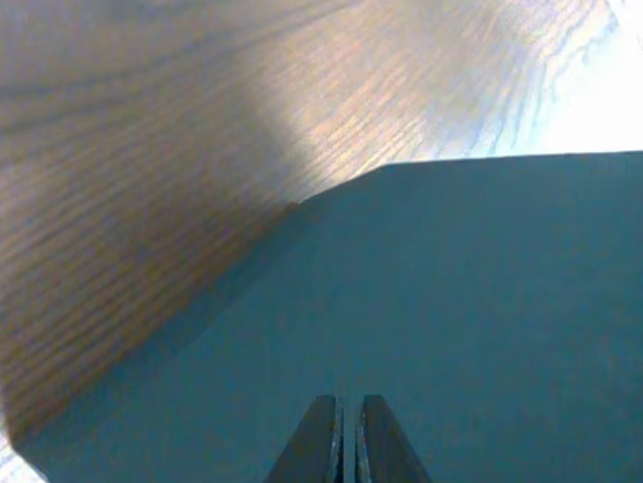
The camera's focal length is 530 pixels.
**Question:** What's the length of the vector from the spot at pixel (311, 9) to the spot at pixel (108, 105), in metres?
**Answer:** My estimate is 0.174 m.

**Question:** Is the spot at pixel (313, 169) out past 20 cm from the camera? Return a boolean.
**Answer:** True

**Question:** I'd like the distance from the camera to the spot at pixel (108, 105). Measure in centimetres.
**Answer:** Around 28.4 cm.

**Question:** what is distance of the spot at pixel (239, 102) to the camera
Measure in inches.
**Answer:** About 13.1 in.

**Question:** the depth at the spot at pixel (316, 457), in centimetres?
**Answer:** Looks like 6.9 cm.

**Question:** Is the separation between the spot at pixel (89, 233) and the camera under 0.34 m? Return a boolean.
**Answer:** True

